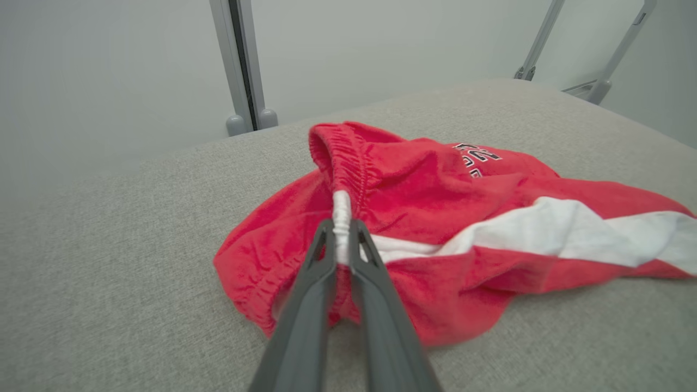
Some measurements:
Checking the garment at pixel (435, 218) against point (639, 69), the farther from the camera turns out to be point (639, 69).
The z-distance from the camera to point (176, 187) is 22.2cm.
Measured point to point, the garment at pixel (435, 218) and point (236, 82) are 55.4cm apart.
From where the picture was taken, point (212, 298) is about 14.9cm away.
